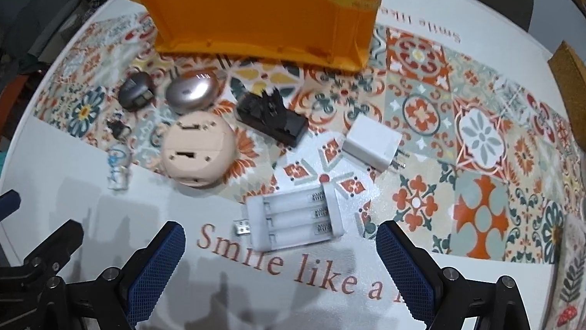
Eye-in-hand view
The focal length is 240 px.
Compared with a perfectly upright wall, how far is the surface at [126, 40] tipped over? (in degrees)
90 degrees
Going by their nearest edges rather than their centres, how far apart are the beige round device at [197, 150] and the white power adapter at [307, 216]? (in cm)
3 cm
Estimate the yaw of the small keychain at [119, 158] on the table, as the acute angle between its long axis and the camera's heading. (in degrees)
24 degrees
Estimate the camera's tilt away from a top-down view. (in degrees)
20 degrees
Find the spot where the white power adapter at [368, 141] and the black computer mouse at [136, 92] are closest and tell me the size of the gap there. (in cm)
22 cm
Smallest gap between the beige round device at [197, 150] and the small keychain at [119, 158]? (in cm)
7 cm
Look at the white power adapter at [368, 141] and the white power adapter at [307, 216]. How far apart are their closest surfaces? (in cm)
3 cm
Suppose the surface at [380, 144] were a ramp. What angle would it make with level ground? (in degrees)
3 degrees
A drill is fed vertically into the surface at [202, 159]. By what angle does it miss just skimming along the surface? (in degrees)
81 degrees
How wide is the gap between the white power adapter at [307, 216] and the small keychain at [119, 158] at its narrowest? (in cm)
13 cm
